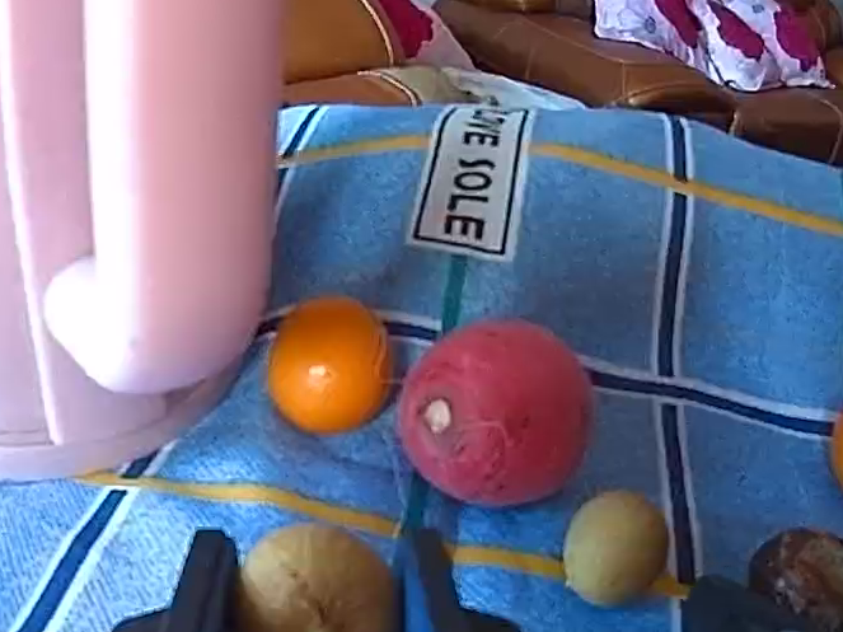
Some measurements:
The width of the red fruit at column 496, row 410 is 2.0 inches.
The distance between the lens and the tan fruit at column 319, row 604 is 4.1 inches.
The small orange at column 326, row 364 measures 1.3 inches across.
